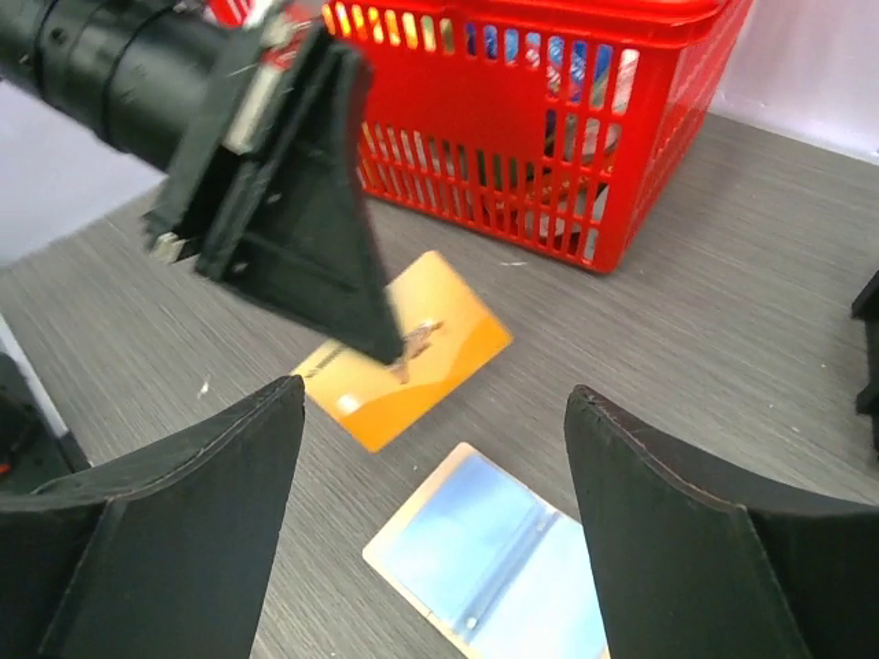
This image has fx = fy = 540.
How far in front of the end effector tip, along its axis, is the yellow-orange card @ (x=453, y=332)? Roughly 2.4 in.
